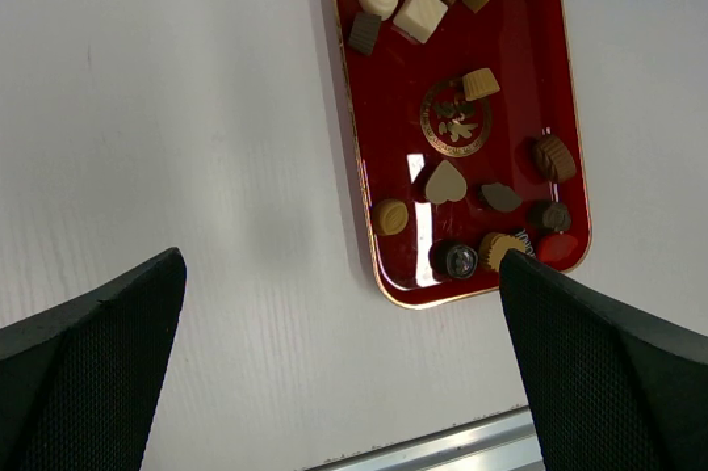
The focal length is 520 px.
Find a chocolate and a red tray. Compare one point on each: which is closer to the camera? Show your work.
Chocolate: pixel (418, 13), depth ≈ 33.0 cm
Red tray: pixel (523, 57), depth ≈ 36.8 cm
Depths: 33.0 < 36.8
Closer to the camera: chocolate
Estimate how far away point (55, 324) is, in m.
0.09
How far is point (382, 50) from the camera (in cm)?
33.9
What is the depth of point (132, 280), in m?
0.12
